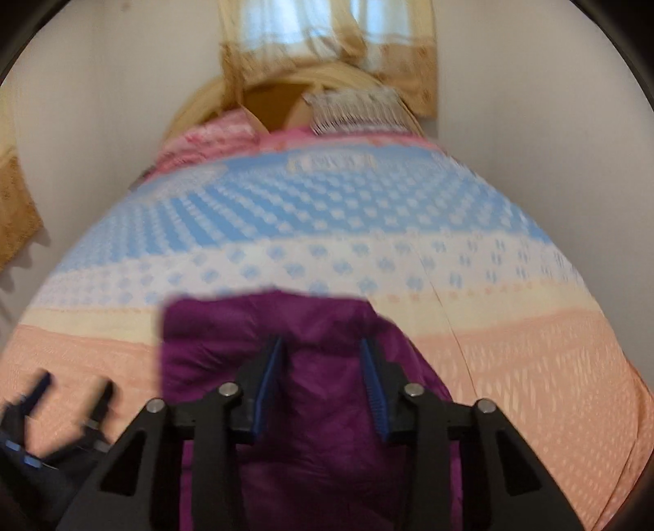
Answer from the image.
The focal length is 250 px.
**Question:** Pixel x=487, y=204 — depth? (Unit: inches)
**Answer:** That's 21.3 inches.

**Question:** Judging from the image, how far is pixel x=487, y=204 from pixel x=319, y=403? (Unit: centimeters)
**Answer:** It's about 68.0 centimeters.

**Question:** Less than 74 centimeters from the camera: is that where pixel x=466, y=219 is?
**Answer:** yes

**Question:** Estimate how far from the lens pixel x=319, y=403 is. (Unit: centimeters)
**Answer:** I'd estimate 10.2 centimeters.

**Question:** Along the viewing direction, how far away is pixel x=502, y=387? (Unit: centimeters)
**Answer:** Roughly 21.4 centimeters from the viewpoint.

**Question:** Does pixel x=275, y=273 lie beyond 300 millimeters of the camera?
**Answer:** yes

